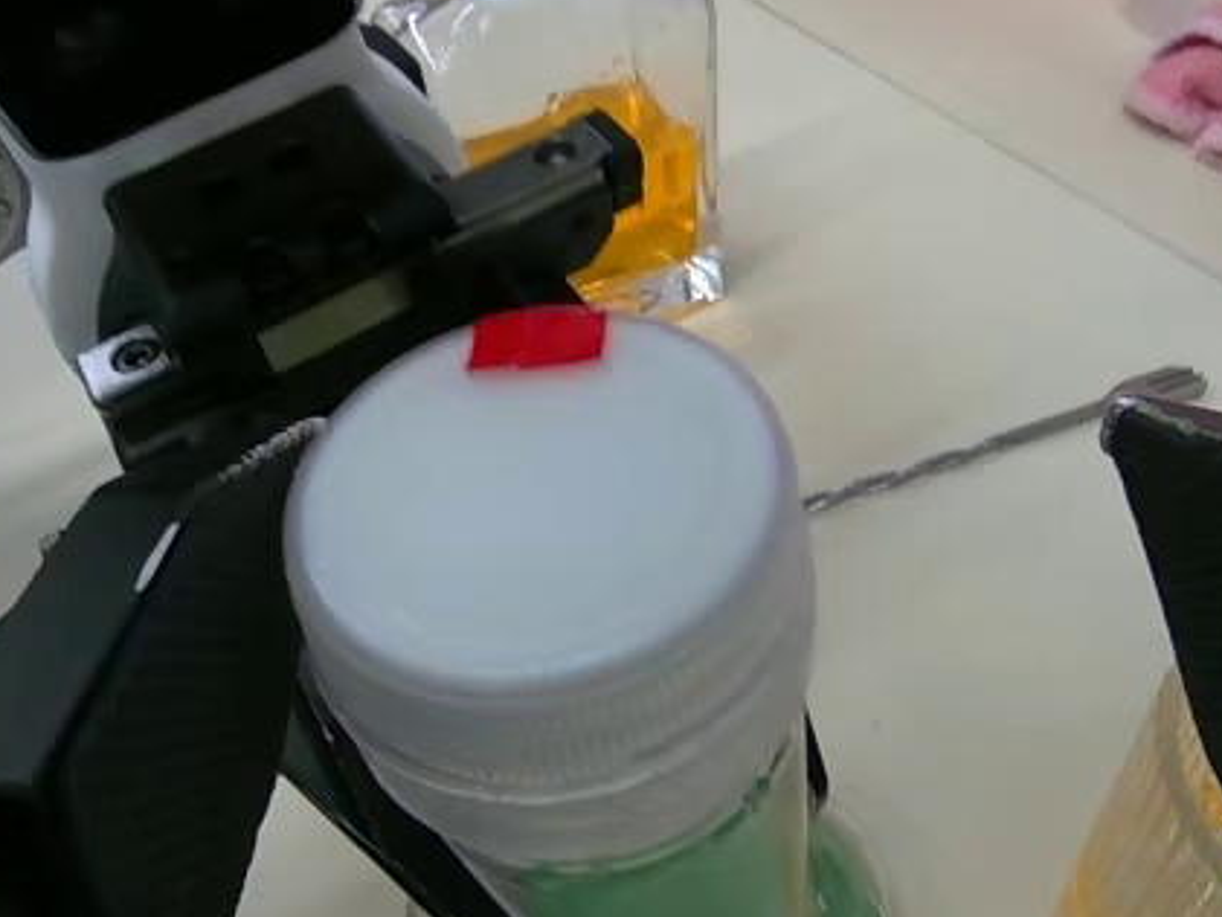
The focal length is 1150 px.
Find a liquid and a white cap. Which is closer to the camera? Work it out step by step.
Liquid: at (666, 233), depth ≈ 35.9 cm
White cap: at (550, 567), depth ≈ 7.7 cm
Compare the depths: 7.7 < 35.9
Closer to the camera: white cap
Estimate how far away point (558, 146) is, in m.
0.149
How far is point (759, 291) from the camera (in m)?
0.395
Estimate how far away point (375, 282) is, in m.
0.139
